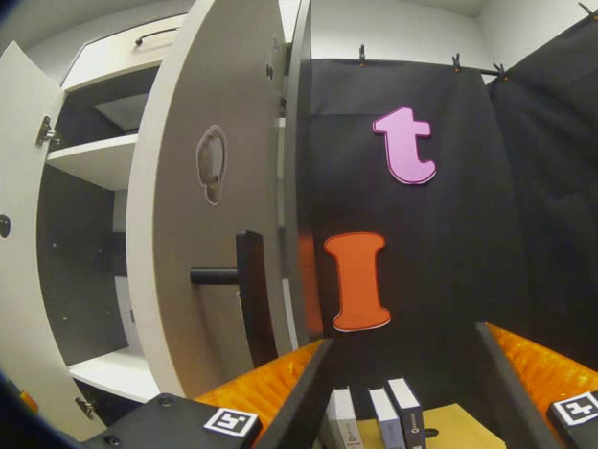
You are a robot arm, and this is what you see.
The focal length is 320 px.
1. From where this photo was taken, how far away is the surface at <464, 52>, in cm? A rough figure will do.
176 cm.
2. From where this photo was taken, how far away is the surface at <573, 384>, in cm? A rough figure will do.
6 cm.
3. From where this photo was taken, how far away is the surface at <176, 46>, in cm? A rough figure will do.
13 cm.
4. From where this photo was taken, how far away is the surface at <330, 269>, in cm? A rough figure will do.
87 cm.
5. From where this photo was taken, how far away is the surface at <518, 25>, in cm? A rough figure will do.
128 cm.
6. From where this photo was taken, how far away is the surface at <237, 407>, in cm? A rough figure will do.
9 cm.
